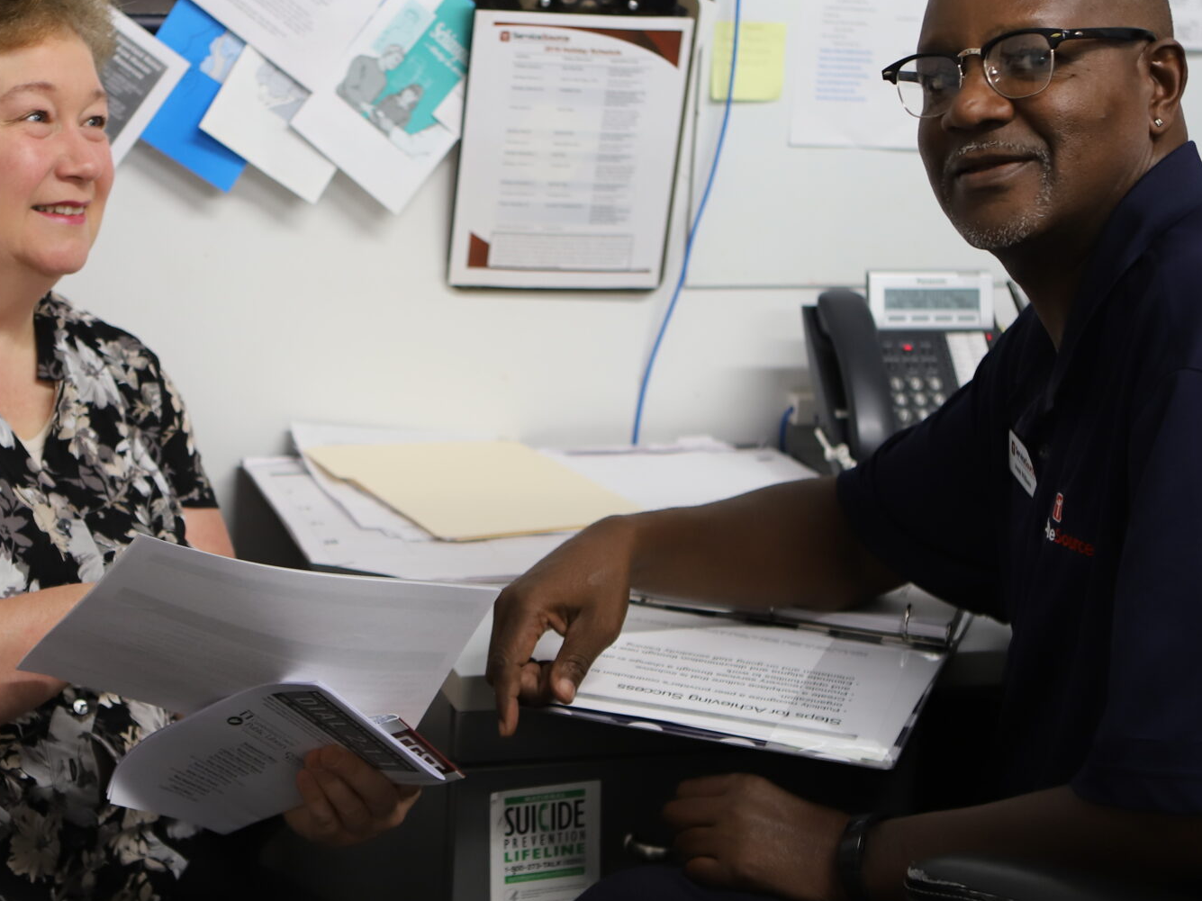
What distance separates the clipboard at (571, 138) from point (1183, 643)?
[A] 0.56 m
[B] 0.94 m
B
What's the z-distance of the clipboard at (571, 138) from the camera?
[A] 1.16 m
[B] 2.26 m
B
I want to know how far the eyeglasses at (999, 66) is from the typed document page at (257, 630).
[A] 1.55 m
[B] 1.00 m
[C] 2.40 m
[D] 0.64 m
D
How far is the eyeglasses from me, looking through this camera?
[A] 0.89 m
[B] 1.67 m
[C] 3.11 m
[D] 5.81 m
B
